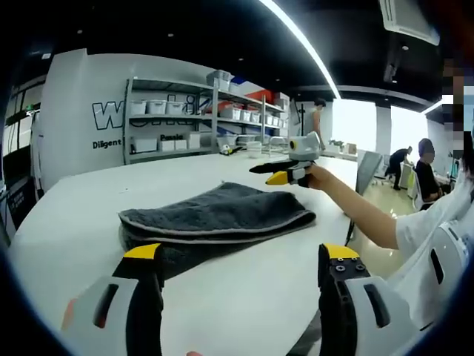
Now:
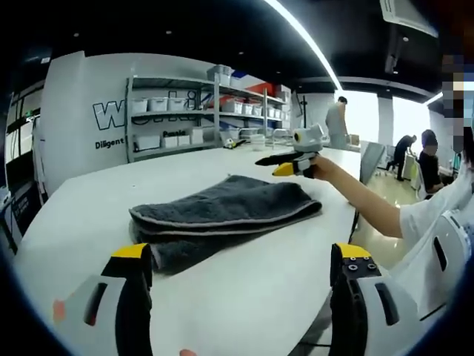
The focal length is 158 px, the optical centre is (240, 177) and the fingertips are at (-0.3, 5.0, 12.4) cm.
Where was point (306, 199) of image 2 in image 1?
[299, 209]
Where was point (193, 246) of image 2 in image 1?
[180, 254]
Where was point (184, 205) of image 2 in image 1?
[173, 211]
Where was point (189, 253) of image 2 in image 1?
[175, 261]
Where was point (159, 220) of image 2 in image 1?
[147, 226]
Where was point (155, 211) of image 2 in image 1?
[143, 216]
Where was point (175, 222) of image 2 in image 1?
[163, 229]
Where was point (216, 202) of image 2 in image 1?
[206, 210]
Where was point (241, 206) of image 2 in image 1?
[230, 215]
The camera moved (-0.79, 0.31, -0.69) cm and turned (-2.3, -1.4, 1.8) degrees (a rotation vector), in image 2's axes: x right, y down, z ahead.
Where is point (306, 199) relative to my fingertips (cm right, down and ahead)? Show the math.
Match in image 1: (299, 209)
Lens distortion: small
With the camera's turn undone = (299, 209) rotated by (2.3, 1.4, -1.8) degrees = (304, 201)
Parallax in x = 304 - 306 = -2 px, too small to triangulate
Depth by eye ≈ 32.9 cm
Right of the camera ≈ 14.8 cm
Down from the camera ≈ 4.9 cm
Offset = (right, down, depth) - fingertips = (14.8, 4.9, 32.9) - (-0.3, 5.0, 12.4) = (15.1, -0.1, 20.5) cm
Between the fingers? no
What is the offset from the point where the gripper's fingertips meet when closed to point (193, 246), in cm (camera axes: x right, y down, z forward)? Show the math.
Match in image 1: (180, 254)
Lens distortion: too large to triangulate
Depth by eye ≈ 19.1 cm
Right of the camera ≈ -6.3 cm
Down from the camera ≈ 9.2 cm
Offset = (right, down, depth) - fingertips = (-6.3, 9.2, 19.1) - (-0.3, 5.0, 12.4) = (-6.0, 4.2, 6.7) cm
Between the fingers? no
